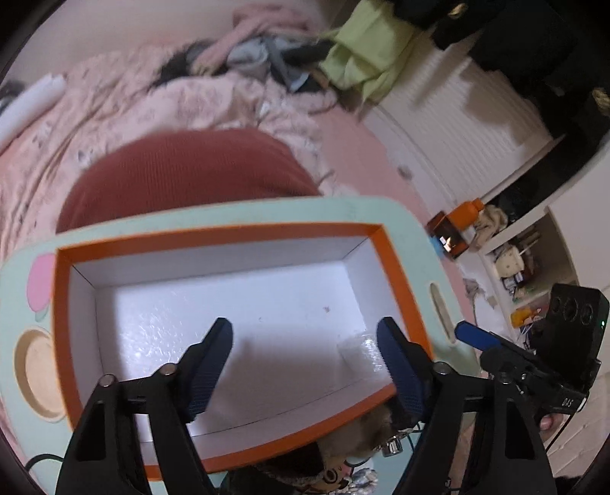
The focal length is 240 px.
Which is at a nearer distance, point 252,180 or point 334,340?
point 334,340

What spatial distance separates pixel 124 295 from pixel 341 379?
0.645ft

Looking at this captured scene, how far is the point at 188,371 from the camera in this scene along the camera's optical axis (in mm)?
69

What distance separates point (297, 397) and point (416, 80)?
1.011 m

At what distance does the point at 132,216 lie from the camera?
171 millimetres

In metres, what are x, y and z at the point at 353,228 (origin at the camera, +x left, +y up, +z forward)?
(-0.041, 0.026, 0.191)

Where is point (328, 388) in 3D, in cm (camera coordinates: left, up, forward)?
(-2.1, -11.1, 18.1)

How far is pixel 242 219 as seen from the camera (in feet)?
0.714

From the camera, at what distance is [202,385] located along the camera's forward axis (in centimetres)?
7.3

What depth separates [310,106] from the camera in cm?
69.9

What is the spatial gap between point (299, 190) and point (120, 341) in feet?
0.799

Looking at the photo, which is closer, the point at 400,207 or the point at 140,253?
the point at 140,253

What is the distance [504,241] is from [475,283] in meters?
0.178

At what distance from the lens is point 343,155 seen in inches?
26.44

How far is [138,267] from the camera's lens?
13.4 cm

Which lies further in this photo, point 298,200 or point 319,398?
point 298,200

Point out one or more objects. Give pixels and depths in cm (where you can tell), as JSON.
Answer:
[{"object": "orange box", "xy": [214, 232], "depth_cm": 13.4}, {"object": "dark red cushion", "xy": [183, 175], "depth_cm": 20.1}, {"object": "mint-green lap table", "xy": [396, 217], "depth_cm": 34.1}, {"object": "pink quilt", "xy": [126, 110]}]

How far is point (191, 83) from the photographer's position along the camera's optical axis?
32.8cm
